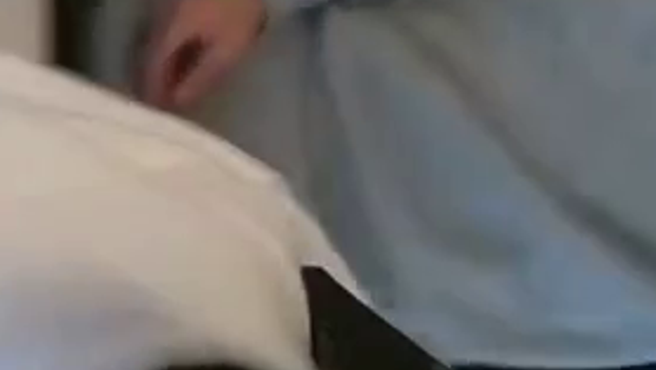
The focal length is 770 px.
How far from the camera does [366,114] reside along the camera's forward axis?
662mm

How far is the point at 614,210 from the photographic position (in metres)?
0.597

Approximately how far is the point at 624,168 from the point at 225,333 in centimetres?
55.7

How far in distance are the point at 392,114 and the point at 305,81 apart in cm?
8.9

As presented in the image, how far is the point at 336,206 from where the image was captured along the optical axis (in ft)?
2.243

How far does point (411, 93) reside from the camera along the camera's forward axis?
2.108ft

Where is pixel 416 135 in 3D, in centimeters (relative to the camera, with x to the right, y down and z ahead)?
(7.0, -4.1, 64.8)

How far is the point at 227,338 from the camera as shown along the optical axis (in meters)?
0.080

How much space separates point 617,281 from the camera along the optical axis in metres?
0.603

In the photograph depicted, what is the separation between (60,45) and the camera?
18.16 inches

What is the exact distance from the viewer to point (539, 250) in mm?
623

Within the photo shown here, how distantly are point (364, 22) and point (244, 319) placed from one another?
0.607 meters

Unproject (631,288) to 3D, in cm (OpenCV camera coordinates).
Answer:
(21.8, 7.6, 59.9)

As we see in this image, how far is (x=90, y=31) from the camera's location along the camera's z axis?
472mm

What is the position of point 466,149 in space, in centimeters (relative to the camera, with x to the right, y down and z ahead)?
(10.6, -2.8, 63.2)

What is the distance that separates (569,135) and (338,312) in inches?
21.58
